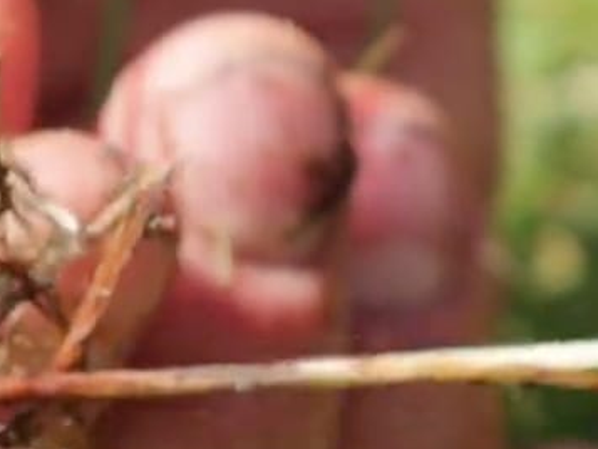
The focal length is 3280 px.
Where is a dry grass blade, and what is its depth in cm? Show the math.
Location: (108, 273)
Edges: (61, 371), (153, 176)
Span in pixels = √((153 − 61)² + (371 − 176)²) = 216 px
True span ≈ 1.6 cm
Depth = focal length × true span ÷ span in pixels = 3280 × 1.6 ÷ 216 = 24.3 cm
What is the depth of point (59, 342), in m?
0.25
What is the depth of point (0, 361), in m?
0.24
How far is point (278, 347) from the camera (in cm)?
28.5
